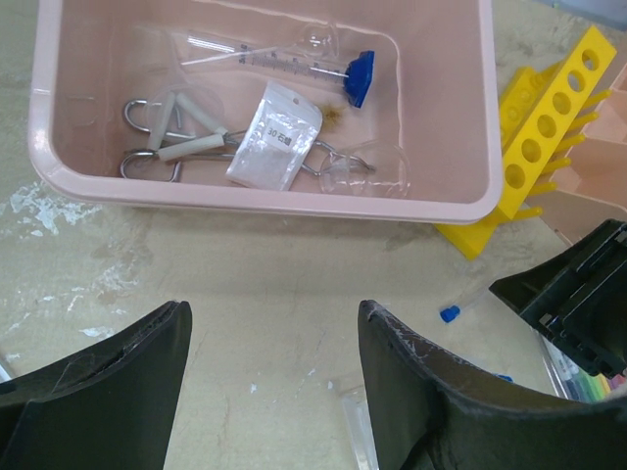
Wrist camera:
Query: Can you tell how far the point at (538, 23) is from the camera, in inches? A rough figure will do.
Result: Its depth is about 21 in.
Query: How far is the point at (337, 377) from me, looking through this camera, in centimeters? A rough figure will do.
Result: 39 cm from the camera.
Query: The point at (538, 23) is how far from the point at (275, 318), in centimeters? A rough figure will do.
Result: approx 48 cm
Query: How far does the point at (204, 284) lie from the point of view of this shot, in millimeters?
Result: 361 mm from the camera.
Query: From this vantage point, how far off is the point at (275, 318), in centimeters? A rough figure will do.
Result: I'd say 38 cm.
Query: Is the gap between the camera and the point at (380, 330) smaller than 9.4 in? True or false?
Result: True.
